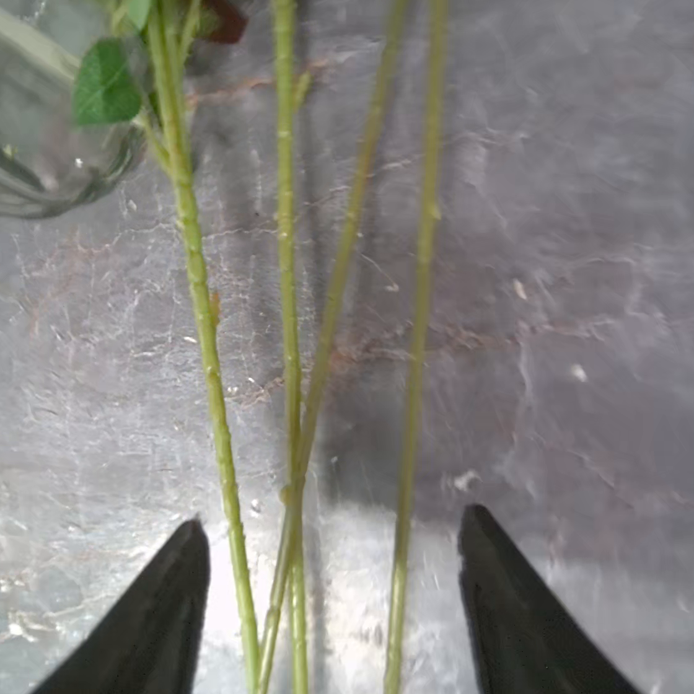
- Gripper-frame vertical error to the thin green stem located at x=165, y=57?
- Up 9.7cm.
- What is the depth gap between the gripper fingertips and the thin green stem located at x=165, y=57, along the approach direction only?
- About 8.7cm.
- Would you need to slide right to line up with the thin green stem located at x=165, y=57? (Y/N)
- N.
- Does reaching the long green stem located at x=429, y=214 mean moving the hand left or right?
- Right.
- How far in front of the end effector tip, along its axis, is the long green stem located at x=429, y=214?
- About 8.1cm.
